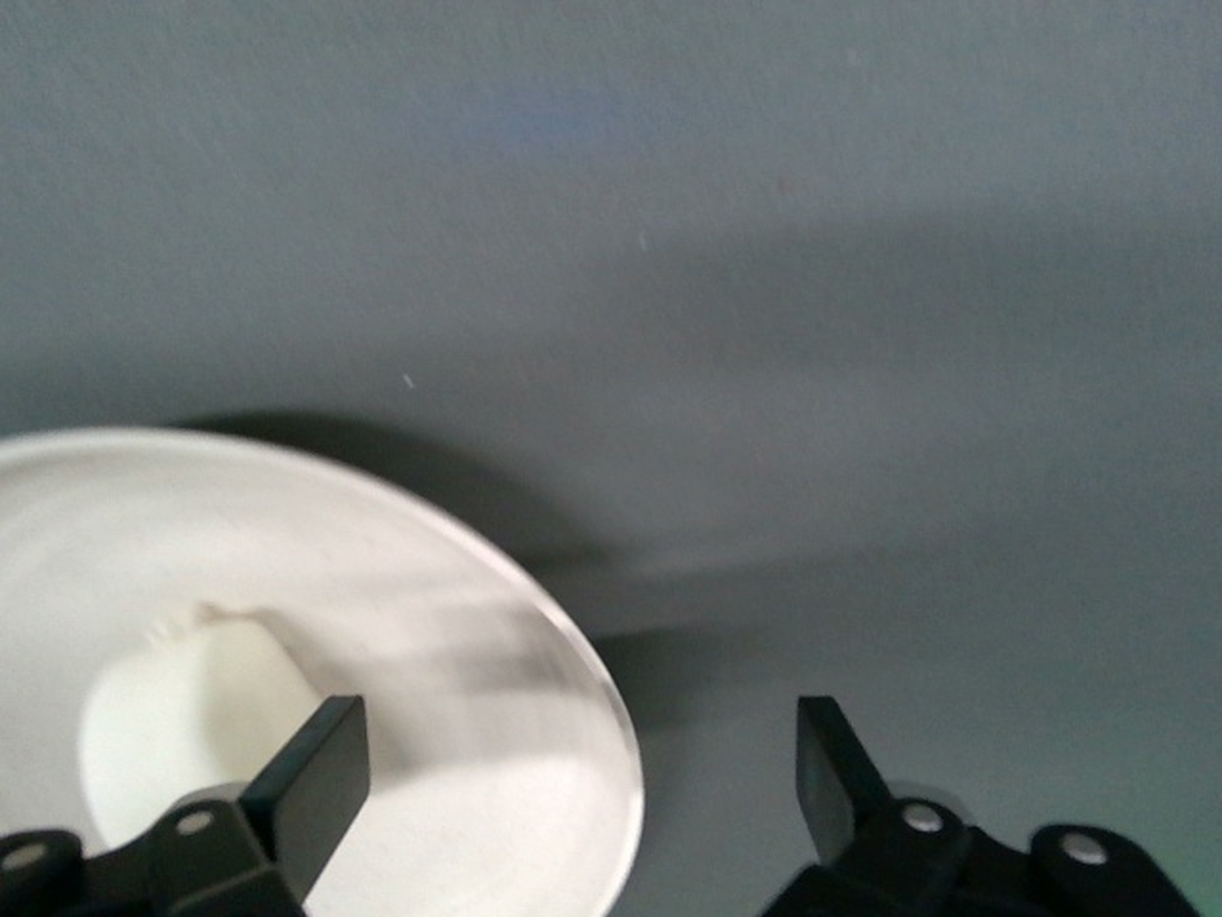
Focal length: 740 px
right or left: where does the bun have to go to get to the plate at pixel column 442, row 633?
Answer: Right.
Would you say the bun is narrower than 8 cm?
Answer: Yep.
